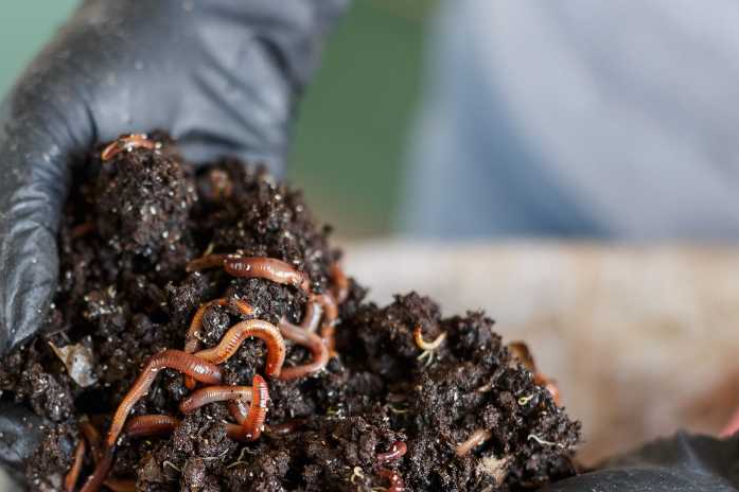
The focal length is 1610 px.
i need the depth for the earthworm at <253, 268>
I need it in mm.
It's about 406 mm away.
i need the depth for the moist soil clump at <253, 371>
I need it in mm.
It's about 406 mm away.
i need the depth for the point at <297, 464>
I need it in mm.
It's about 399 mm away.
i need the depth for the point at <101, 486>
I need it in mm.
It's about 416 mm away.
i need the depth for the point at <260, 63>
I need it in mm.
It's about 535 mm away.
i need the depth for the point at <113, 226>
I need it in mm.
It's about 431 mm away.
